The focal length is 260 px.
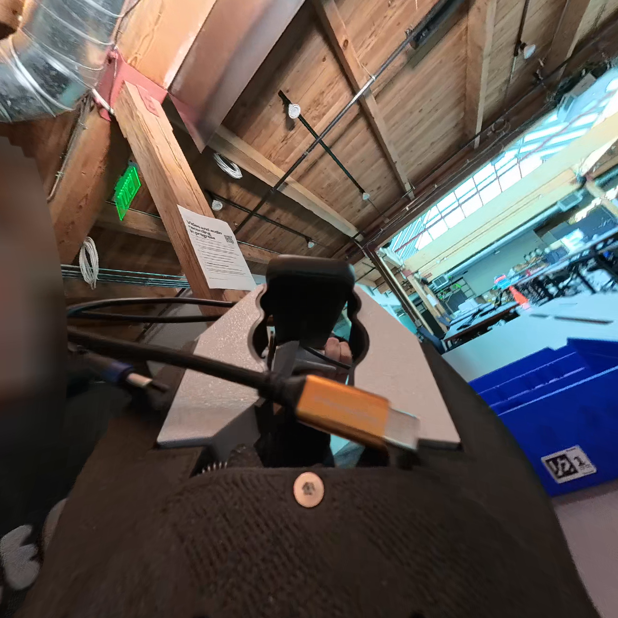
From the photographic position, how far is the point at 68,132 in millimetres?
1803

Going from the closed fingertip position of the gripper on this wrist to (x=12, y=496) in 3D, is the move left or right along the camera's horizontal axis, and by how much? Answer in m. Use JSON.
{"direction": "left", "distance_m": 0.287}

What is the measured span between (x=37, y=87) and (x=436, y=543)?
190.8 cm

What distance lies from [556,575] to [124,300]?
0.347 metres

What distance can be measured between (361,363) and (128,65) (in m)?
2.112

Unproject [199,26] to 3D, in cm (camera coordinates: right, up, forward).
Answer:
(-59.2, 152.0, 139.7)

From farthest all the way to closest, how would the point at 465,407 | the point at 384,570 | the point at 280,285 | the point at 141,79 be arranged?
the point at 141,79, the point at 280,285, the point at 465,407, the point at 384,570

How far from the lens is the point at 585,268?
4.052 meters

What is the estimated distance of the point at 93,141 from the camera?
162.0 cm

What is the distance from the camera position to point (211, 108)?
4.578 feet

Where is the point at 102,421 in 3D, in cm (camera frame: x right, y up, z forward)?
(-27.7, -15.1, 34.8)

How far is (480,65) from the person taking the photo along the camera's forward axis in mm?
3023

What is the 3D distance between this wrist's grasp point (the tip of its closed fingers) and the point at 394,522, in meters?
0.120

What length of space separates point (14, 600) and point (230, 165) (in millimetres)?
2854

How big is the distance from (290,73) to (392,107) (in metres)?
1.569

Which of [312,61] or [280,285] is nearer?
[280,285]

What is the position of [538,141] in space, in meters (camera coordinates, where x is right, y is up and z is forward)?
(4.299, 3.151, 4.867)

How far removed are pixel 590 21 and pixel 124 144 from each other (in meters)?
5.764

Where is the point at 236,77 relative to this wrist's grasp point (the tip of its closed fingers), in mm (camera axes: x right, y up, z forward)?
(-367, 1150, 1151)

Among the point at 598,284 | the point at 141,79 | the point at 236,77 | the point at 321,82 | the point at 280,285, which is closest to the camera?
the point at 280,285

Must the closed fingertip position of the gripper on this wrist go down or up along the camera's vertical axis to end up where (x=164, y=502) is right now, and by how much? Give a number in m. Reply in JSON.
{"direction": "down", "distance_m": 0.050}

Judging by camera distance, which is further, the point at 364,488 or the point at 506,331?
the point at 506,331

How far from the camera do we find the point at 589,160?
4878mm

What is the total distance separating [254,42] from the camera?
123.9cm

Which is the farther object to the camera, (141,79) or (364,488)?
(141,79)

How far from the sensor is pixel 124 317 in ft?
0.872

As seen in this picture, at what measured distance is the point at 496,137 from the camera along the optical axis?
439.0 cm
